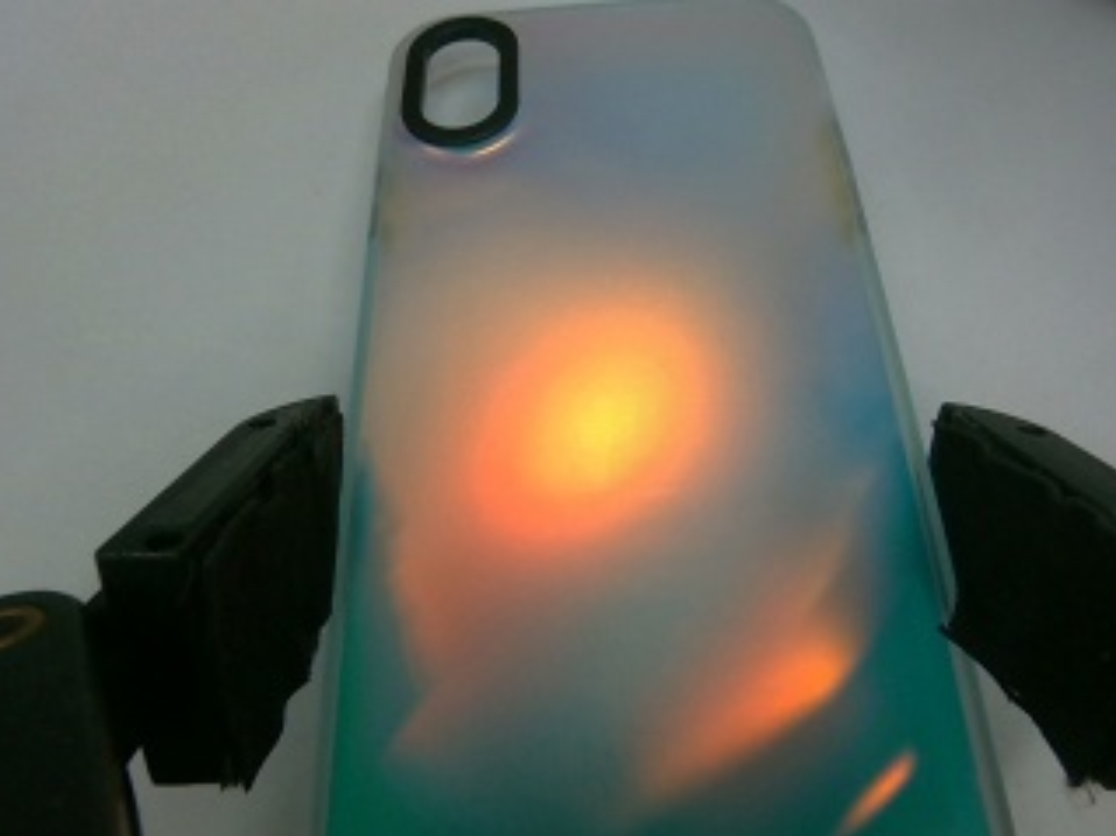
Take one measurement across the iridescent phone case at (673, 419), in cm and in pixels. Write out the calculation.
Real size ~ 6.8 cm
Edges: (358, 419), (904, 419)
Apparent size = 904 - 358 = 546 px
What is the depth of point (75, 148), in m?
0.150
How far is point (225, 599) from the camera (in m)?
0.066
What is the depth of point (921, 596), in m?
0.084
